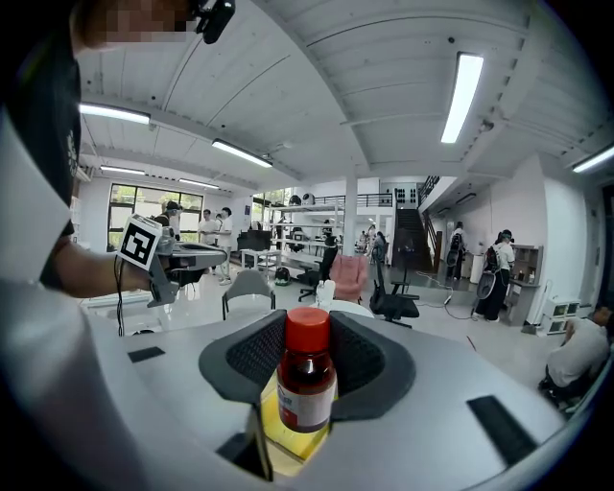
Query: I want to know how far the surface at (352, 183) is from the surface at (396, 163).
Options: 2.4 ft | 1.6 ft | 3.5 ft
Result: 3.5 ft
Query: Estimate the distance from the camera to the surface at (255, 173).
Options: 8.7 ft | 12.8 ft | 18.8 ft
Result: 12.8 ft
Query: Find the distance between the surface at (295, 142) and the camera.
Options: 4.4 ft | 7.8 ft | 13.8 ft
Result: 7.8 ft
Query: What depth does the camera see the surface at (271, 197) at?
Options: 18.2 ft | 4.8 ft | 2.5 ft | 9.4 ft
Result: 18.2 ft
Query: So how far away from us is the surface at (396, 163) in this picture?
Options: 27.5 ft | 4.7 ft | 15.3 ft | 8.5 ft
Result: 8.5 ft
